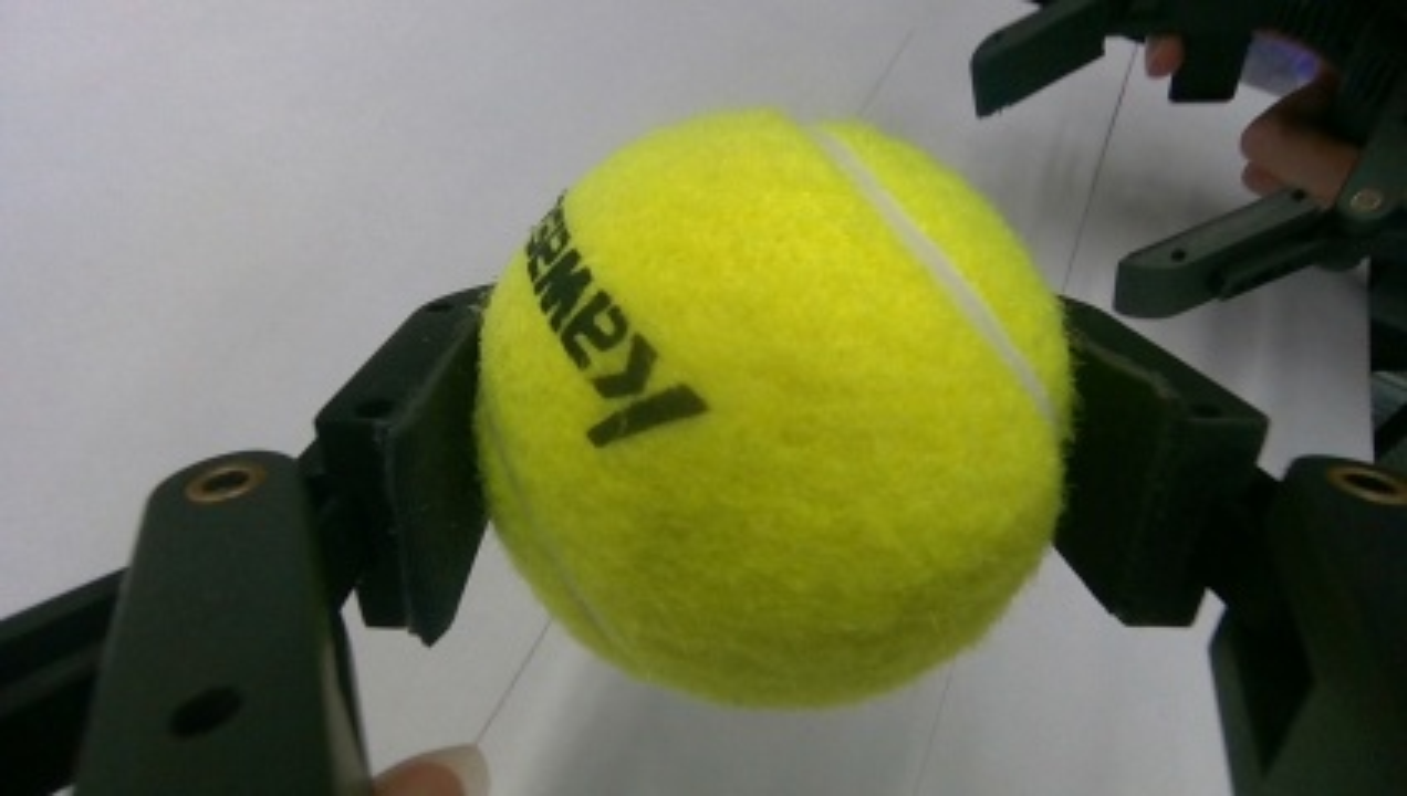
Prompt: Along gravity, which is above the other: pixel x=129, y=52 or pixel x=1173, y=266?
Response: It's pixel x=1173, y=266.

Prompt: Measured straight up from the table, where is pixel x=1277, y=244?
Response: Its height is 0.074 m.

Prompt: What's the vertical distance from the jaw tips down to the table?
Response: The tips are 0.086 m up.

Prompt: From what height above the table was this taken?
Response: The camera is at 0.174 m.

